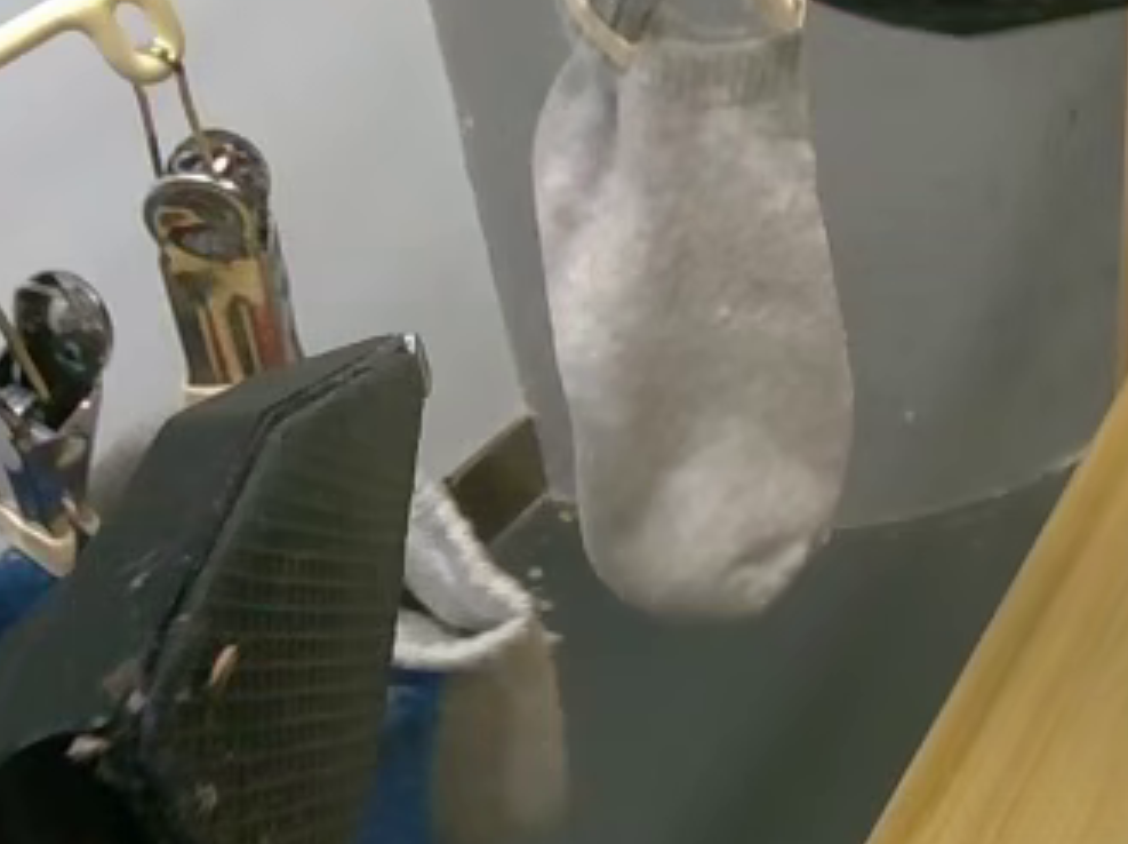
Of the light grey sock seen at [697, 317] and the silver clip, how many sit further left in the photo than the silver clip: none or one?
None.
First claim: the light grey sock seen at [697, 317] is not nearer the camera than the silver clip. Second claim: the silver clip is not nearer the camera than the light grey sock seen at [697, 317]. Which is accurate, the second claim or the first claim?
The first claim.
At a constant speed, which of the silver clip or the light grey sock seen at [697, 317] would the camera reach sooner if heading straight for it?
The silver clip.
In pixel coordinates, is x of the light grey sock seen at [697, 317] minus x of the silver clip negative or positive?
Positive.
